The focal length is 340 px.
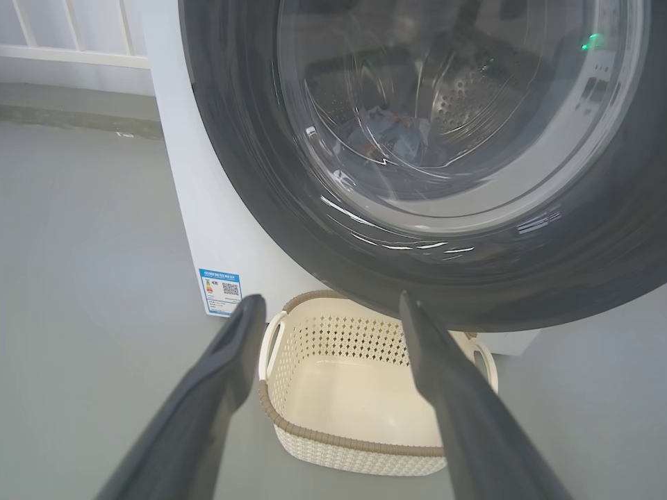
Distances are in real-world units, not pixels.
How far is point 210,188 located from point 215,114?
11.9 cm

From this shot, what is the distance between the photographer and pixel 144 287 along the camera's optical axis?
0.647m

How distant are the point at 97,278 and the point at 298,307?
441 mm

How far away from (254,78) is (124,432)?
479 mm

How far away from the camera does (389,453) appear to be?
13.02 inches

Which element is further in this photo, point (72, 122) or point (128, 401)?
point (72, 122)

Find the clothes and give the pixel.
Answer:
[394, 135]

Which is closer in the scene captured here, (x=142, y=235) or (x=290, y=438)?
(x=290, y=438)

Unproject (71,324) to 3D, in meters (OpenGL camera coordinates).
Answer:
(-0.447, -0.128, -0.570)

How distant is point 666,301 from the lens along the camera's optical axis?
74.8 cm

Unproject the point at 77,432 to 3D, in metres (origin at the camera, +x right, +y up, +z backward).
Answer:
(-0.342, -0.244, -0.444)

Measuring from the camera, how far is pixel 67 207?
76.4cm

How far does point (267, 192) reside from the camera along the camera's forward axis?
0.390 m

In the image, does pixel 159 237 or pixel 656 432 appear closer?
pixel 656 432

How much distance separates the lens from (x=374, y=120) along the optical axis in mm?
372

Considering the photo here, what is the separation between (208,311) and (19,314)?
0.329 meters

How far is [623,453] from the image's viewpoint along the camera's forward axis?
47.0 centimetres

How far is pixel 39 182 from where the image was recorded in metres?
0.809
